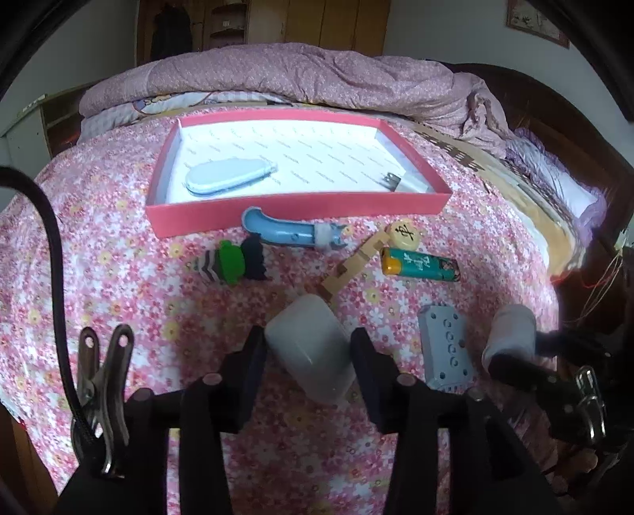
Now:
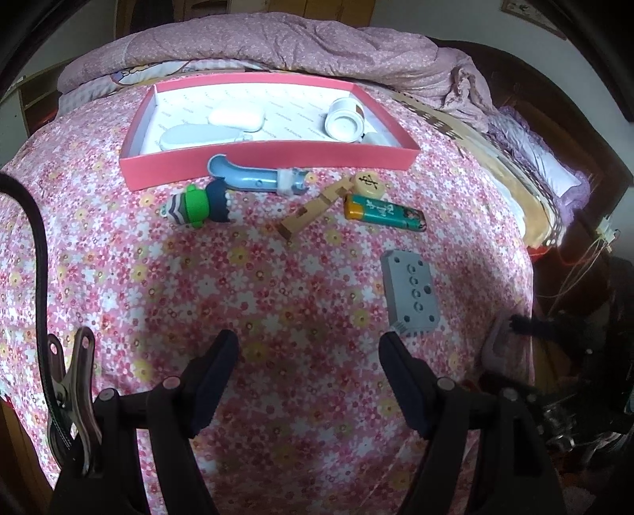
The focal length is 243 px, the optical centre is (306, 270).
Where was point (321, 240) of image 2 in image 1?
[361, 299]
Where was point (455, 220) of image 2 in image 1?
[486, 264]
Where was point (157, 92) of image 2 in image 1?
[182, 127]
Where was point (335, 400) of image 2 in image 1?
[372, 458]
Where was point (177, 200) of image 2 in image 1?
[211, 257]
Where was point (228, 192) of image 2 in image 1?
[264, 248]
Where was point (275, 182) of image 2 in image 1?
[313, 237]
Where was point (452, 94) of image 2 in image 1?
[470, 121]
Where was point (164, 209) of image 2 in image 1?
[197, 265]
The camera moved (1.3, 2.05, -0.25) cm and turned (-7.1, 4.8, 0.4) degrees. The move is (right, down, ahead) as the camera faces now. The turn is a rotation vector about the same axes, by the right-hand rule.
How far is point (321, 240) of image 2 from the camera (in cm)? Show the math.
Same point in image 1: (361, 299)
Lens distortion: small
With the camera's turn undone = (361, 299) rotated by (7.1, -4.8, -0.4) degrees = (340, 268)
Shift in y = 268 - 240 = 28 px
Pixels from centre = 268 - 270 = -2 px
Depth = (focal length · move down - pixels from centre · move ahead) / shift = (243 · 2.05 - (-2) · (-0.25)) / 28 = (498.15 - 0.5) / 28 = 497.65 / 28 = 17.8 cm
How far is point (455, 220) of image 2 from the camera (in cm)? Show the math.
Same point in image 1: (486, 264)
Lens distortion: too large to triangulate
Depth ≈ 22.9 cm
